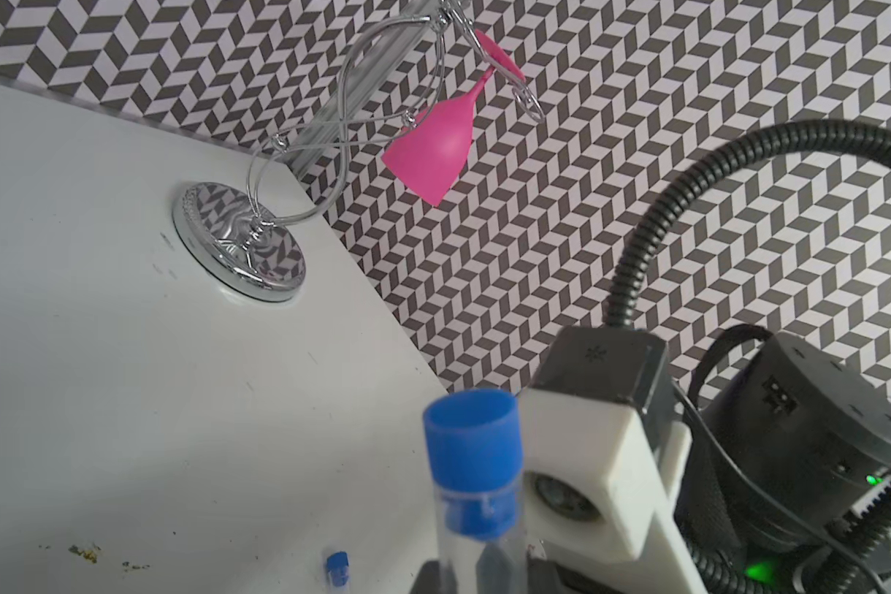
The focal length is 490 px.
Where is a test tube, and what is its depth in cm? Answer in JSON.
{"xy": [457, 438], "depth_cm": 6.7}
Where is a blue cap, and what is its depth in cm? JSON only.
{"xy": [336, 566], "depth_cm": 37.1}
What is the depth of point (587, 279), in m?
0.708
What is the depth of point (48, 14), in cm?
43.1
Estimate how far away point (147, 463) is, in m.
0.318
